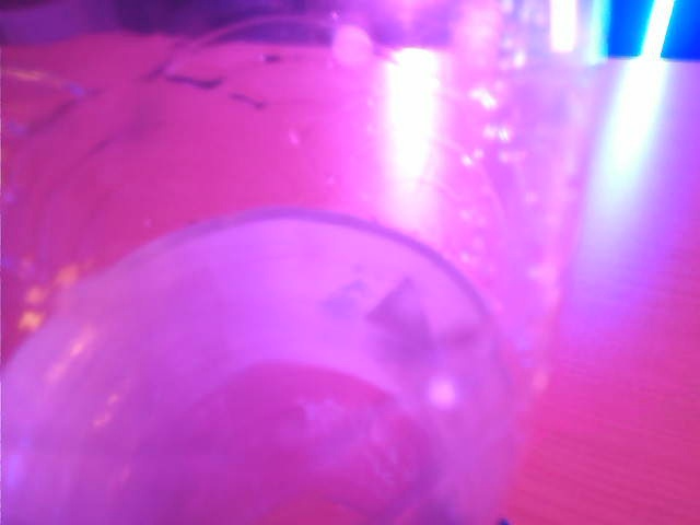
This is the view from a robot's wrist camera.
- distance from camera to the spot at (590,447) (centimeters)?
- That's 19.0 centimeters.
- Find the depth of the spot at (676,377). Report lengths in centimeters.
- About 21.5 centimeters from the camera.
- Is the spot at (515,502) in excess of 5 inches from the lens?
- Yes
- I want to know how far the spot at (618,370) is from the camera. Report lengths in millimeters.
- It's roughly 221 millimeters from the lens.
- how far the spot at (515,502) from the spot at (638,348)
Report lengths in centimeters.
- It comes to 10.3 centimeters.
